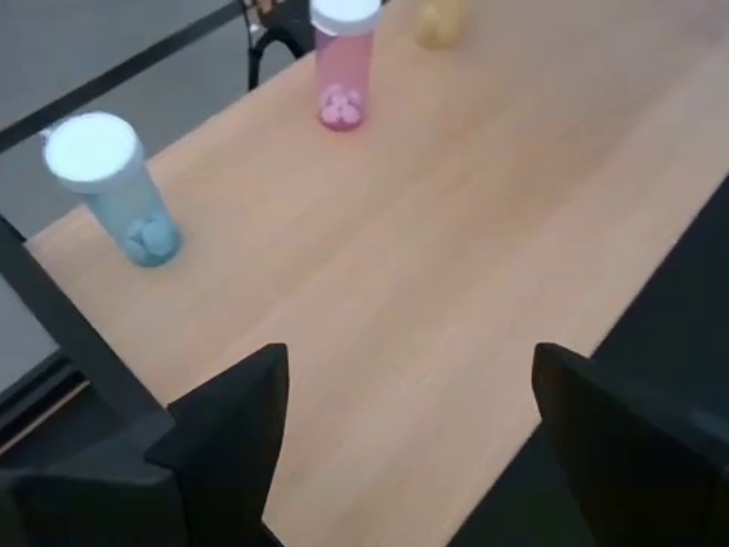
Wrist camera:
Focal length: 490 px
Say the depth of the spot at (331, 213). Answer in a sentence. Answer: The spot at (331, 213) appears at a camera distance of 21.5 centimetres.
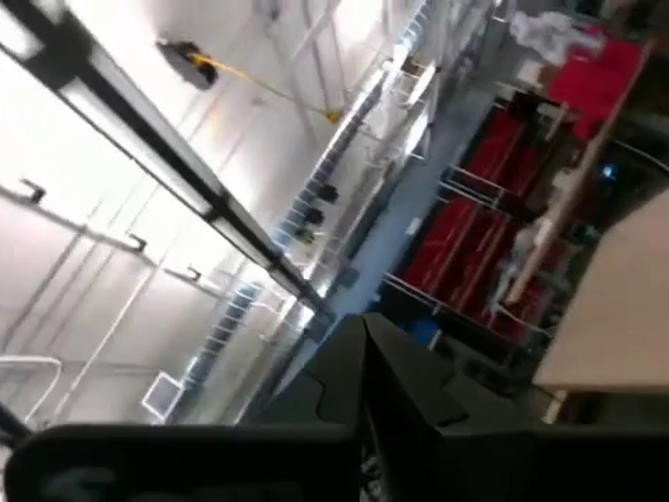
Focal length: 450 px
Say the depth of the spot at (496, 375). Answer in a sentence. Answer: The spot at (496, 375) appears at a camera distance of 436.9 centimetres.
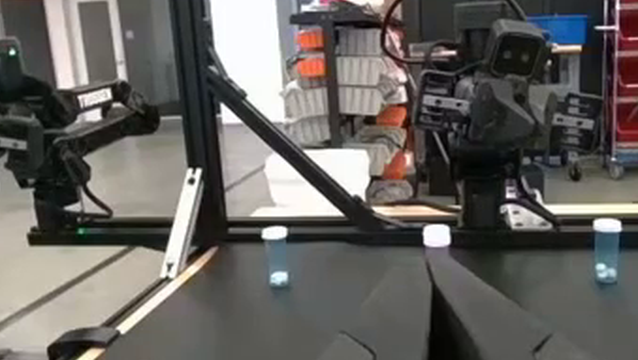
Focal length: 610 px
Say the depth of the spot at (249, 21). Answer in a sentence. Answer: The spot at (249, 21) appears at a camera distance of 542.3 centimetres.
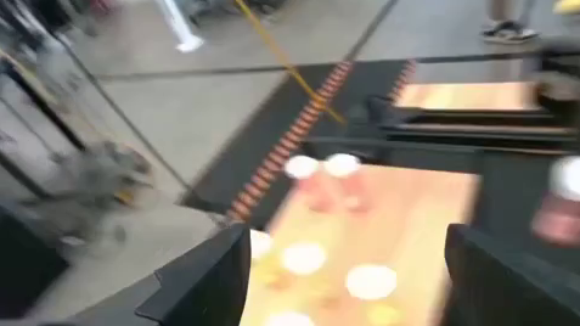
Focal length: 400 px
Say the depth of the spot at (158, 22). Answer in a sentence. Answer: The spot at (158, 22) appears at a camera distance of 555.0 centimetres.
